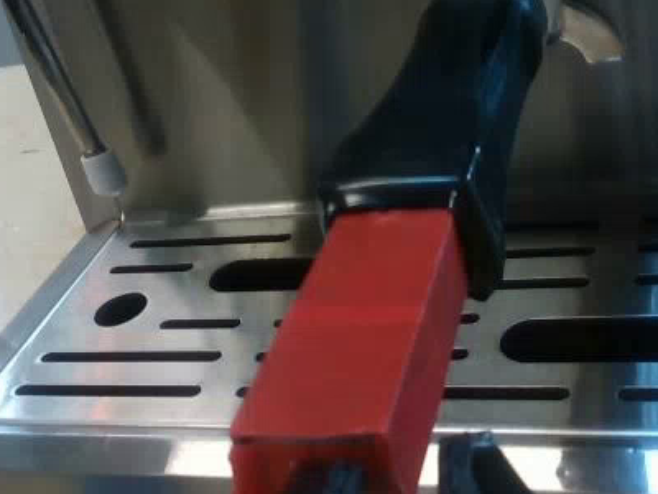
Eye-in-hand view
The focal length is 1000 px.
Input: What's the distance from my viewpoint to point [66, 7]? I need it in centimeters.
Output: In camera coordinates, point [66, 7] has a depth of 35.7 centimeters.
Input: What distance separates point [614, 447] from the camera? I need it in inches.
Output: Point [614, 447] has a depth from the camera of 9.4 inches.
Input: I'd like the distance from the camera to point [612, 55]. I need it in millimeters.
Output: The camera sees point [612, 55] at a depth of 258 millimeters.
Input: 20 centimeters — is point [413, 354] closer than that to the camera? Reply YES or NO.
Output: YES.
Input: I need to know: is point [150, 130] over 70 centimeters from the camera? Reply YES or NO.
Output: NO.
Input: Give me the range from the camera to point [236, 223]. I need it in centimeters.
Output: From where the picture was taken, point [236, 223] is about 38.1 centimeters away.
